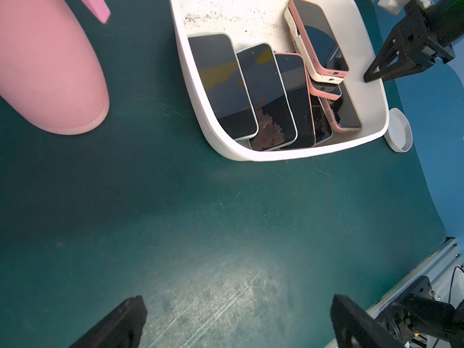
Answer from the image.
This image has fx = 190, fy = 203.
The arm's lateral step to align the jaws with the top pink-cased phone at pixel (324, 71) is 139 millimeters to the right.
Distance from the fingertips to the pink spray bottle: 190 millimeters.
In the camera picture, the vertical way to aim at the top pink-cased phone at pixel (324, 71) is up.
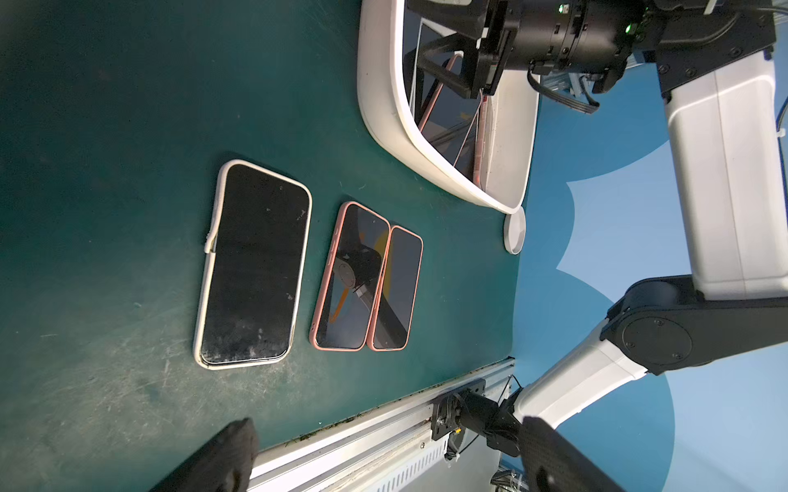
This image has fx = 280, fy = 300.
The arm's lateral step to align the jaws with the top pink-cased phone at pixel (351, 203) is 40 millimeters to the left.
